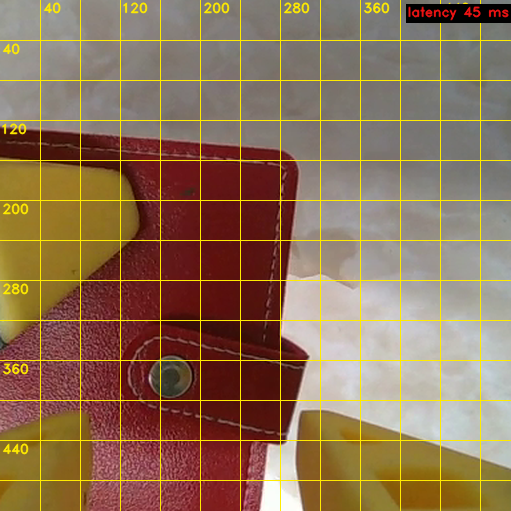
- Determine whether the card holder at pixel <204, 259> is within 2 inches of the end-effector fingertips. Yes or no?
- Yes
